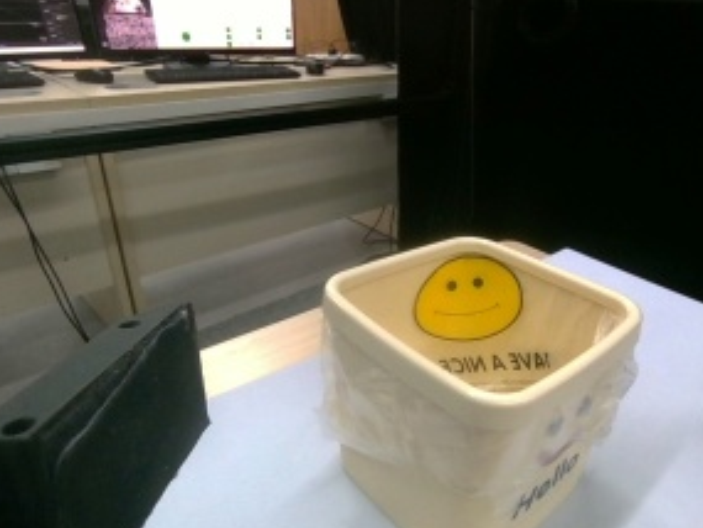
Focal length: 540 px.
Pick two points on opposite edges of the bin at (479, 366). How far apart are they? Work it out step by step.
Real span ≈ 20.5 cm
Edges: (389, 513), (519, 253)
Span in pixels = √((519 − 389)² + (513 − 253)²) = 291 px
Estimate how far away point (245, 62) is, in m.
1.723
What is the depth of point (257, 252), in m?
2.140
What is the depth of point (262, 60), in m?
1.794
